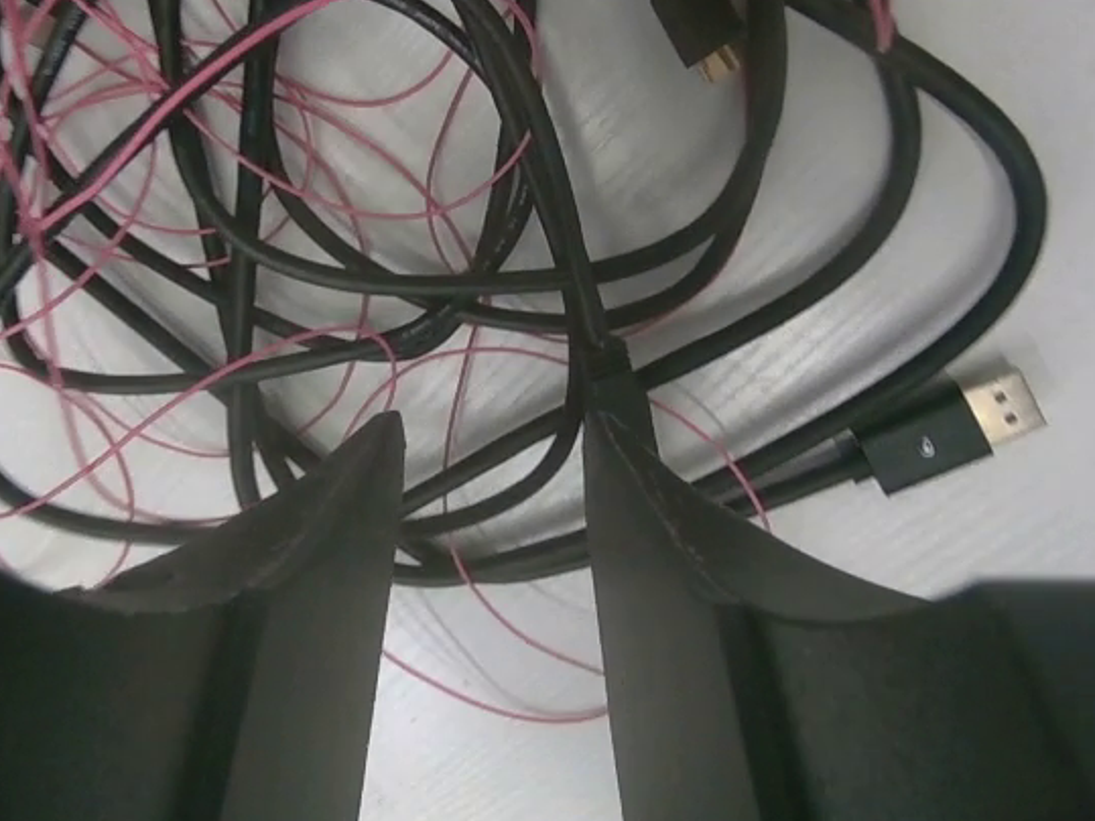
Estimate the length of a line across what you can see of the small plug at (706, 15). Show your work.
Actual span ≈ 1.5 cm
Endpoints: (668, 37), (730, 3)
Span in the image = √((730 − 668)² + (37 − 3)²) = 71 px
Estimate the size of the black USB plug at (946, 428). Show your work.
Actual span ≈ 4.0 cm
Endpoints: (871, 463), (1029, 390)
Span in the image = √((1029 − 871)² + (463 − 390)²) = 174 px
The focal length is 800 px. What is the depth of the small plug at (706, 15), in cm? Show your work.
Depth = focal length × actual span ÷ span in the image = 800 × 1.5 ÷ 71 = 16.9 cm
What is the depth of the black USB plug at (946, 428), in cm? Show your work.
Depth = focal length × actual span ÷ span in the image = 800 × 4.0 ÷ 174 = 18.4 cm
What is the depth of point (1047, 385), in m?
0.188
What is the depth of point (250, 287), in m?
0.205
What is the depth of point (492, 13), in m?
0.172
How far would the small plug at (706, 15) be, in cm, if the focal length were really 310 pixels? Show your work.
Depth = focal length × actual span ÷ span in the image = 310 × 1.5 ÷ 71 = 6.5 cm
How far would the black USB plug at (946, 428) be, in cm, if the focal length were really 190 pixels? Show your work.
Depth = focal length × actual span ÷ span in the image = 190 × 4.0 ÷ 174 = 4.4 cm
